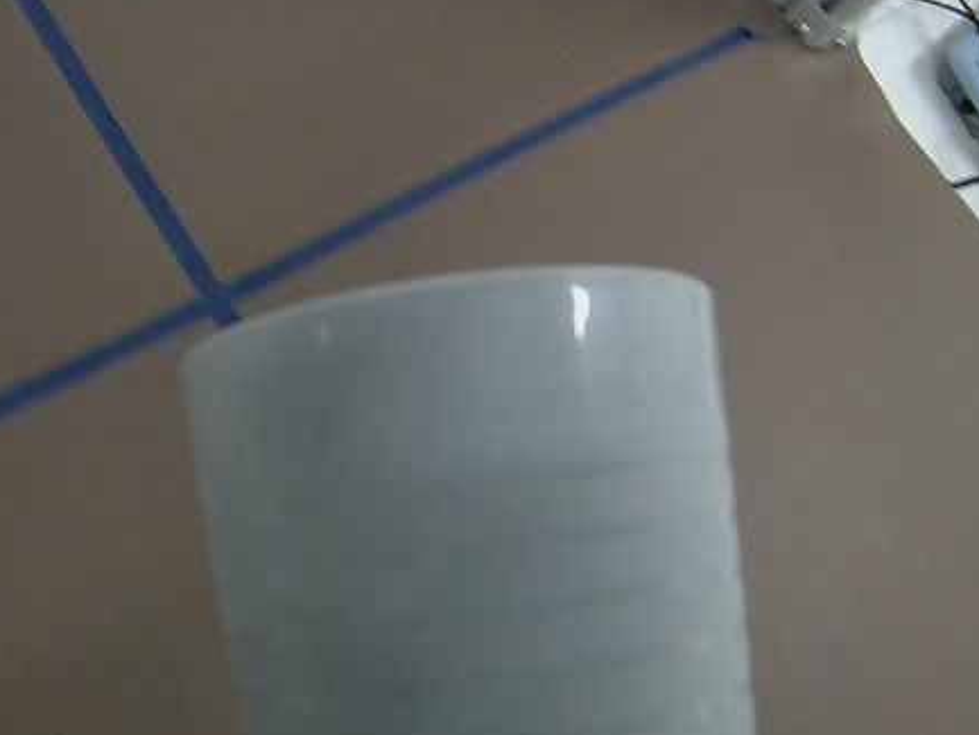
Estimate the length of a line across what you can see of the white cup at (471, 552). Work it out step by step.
Real size ≈ 7.5 cm
Endpoints: (217, 577), (735, 527)
Size in pixels = √((735 − 217)² + (577 − 527)²) = 520 px
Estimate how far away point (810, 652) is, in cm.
44.2
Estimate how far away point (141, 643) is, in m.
0.364
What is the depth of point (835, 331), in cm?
52.0
